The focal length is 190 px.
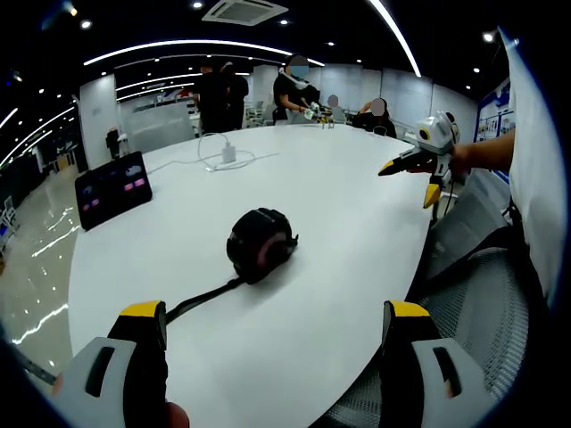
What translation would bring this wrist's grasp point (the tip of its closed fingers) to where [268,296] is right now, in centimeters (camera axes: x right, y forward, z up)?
(-1.7, 10.7, -4.1)

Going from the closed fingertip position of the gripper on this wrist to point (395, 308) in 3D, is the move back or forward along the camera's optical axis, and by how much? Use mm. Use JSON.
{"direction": "back", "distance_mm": 32}

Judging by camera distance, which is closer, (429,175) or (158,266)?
(158,266)

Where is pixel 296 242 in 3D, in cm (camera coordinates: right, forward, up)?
(2.5, 28.9, -4.0)

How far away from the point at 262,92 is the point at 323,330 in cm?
694.3

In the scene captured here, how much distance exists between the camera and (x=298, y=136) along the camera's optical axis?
1006 millimetres

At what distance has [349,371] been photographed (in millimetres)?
143

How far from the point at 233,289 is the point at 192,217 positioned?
19.8 cm

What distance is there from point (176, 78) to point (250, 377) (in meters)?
6.975

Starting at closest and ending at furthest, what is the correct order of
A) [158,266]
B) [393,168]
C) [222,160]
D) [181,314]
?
[181,314] → [158,266] → [393,168] → [222,160]

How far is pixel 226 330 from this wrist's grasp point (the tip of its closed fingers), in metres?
0.114

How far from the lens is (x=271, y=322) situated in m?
0.193

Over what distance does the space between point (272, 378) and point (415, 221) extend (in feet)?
1.387

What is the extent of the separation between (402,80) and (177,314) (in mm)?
6689

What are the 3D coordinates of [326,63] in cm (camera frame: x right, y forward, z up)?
(167.0, 503.9, 557.4)

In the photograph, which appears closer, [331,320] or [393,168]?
[331,320]

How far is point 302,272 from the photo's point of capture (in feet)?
0.841

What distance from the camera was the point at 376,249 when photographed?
0.292 m

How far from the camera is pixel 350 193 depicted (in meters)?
0.452

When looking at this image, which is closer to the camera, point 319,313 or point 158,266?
point 319,313

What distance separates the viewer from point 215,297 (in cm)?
21.5

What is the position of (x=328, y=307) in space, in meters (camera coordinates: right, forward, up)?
(0.060, 0.210, -0.111)

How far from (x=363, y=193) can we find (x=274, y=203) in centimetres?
24.2

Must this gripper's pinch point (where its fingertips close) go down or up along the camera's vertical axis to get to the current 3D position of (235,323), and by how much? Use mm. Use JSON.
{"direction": "down", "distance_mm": 63}

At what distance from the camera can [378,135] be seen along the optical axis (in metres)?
1.426

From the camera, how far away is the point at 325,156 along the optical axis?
2.312 feet

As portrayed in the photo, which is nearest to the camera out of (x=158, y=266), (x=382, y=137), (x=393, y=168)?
(x=158, y=266)
